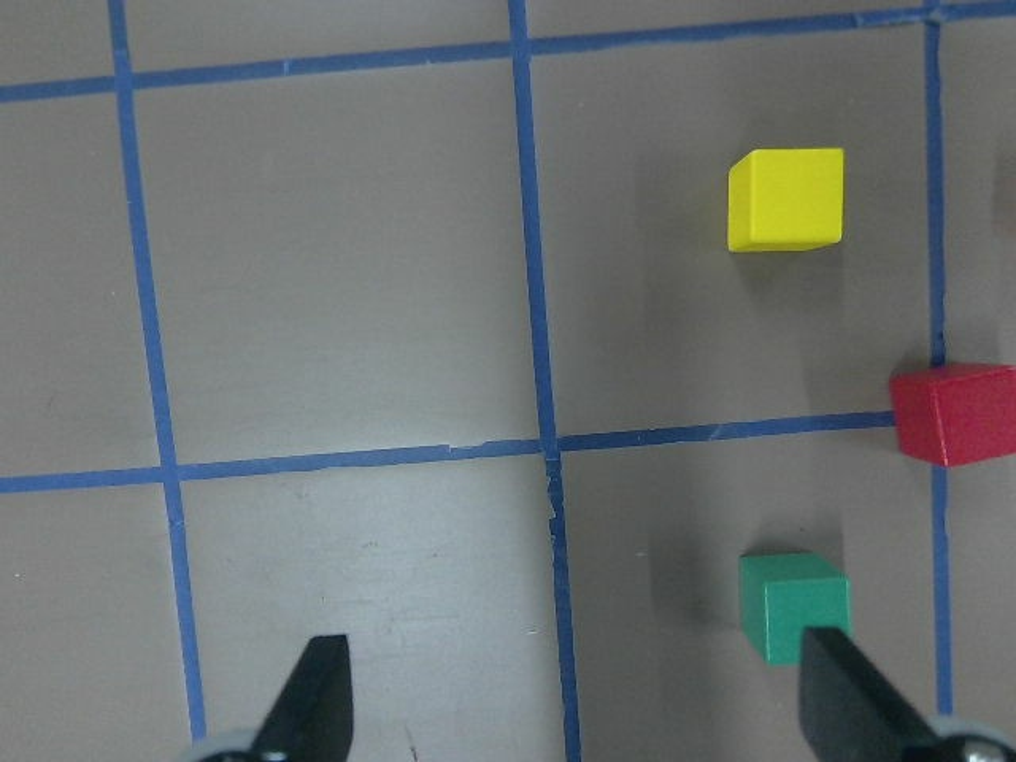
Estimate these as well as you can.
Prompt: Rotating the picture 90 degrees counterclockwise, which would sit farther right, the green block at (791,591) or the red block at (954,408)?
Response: the green block

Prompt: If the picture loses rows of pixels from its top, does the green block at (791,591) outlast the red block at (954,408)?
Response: yes

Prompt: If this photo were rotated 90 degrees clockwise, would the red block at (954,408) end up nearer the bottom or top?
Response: bottom

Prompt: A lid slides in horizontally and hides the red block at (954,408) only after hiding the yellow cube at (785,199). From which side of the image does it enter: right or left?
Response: left

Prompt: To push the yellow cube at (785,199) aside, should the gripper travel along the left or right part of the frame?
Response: right

